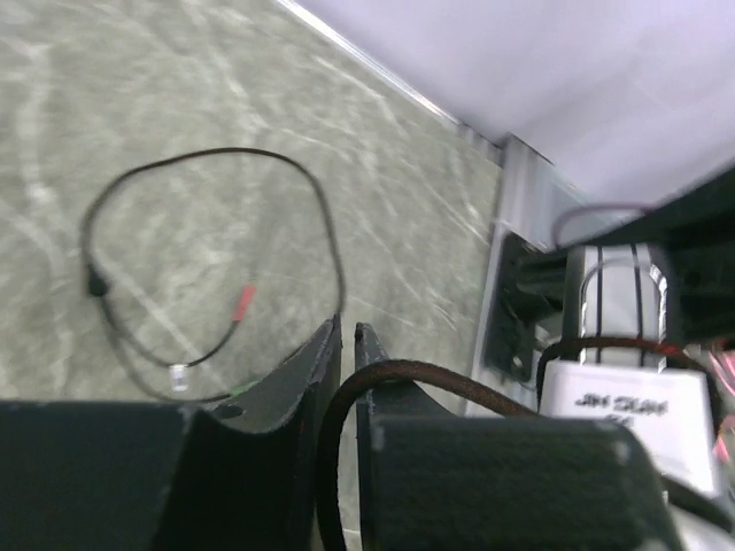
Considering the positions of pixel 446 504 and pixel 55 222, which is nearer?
pixel 446 504

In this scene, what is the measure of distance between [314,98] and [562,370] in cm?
47.3

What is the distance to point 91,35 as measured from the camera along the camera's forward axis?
42.0cm

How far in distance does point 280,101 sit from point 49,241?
0.278 meters

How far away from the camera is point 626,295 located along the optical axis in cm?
15.5

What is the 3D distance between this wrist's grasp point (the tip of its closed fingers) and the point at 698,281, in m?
0.137

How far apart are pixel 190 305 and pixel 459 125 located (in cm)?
49.0

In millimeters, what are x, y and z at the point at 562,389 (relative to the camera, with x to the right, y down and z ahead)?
(63, 36, 144)

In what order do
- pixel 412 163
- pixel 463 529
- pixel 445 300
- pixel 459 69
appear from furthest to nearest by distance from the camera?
1. pixel 459 69
2. pixel 412 163
3. pixel 445 300
4. pixel 463 529

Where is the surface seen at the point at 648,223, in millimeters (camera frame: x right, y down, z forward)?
(122, -24, 192)

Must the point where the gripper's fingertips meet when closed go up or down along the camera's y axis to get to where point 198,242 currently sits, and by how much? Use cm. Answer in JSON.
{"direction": "up", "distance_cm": 5.0}

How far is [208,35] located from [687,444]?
54.7 centimetres

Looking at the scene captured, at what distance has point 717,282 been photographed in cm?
16.5

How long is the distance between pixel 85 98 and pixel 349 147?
0.268 m

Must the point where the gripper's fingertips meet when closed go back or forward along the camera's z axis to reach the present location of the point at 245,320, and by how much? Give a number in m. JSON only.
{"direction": "forward", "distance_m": 0.251}

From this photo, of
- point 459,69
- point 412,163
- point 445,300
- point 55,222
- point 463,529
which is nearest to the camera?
point 463,529

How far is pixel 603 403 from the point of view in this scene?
0.138m

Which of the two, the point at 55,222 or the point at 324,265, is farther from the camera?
the point at 324,265

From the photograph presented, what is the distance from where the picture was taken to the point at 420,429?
36 mm

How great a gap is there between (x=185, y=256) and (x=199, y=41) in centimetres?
25.1

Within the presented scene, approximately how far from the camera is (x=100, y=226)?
1.204ft

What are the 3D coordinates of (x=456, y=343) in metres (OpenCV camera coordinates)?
(0.103, 0.074, 0.510)

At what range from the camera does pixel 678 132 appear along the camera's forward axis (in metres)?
0.635

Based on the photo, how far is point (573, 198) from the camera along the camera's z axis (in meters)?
0.735

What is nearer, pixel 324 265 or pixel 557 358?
pixel 557 358

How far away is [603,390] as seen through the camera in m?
0.138

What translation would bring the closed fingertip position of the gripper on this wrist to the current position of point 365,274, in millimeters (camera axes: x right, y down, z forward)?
(6, -21, 332)
